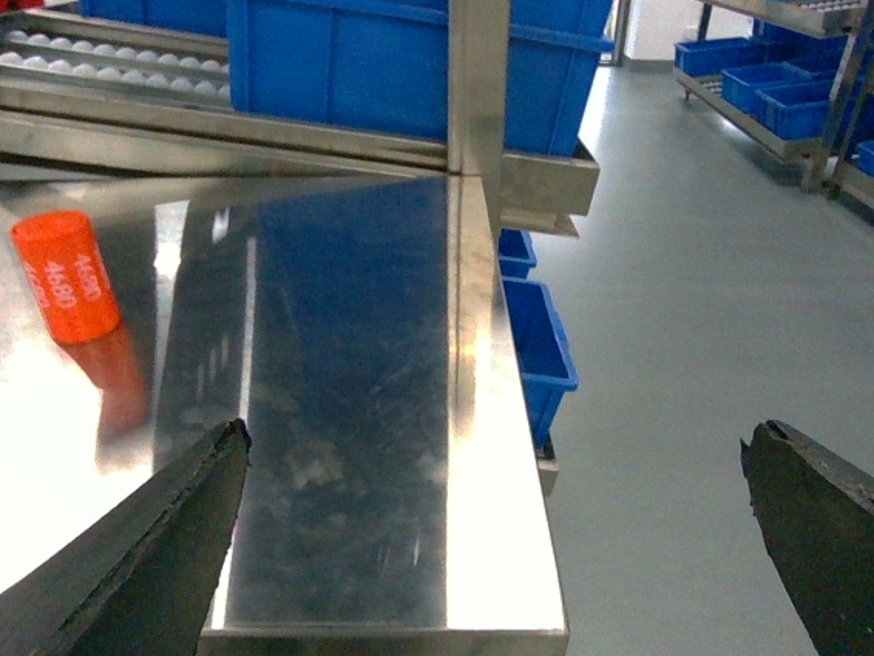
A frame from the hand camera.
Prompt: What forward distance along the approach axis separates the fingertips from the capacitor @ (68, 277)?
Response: 282 mm.

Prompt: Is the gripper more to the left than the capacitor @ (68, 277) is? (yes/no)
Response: No.

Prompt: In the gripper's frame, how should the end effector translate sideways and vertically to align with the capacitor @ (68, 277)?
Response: Left 261 mm and down 124 mm.

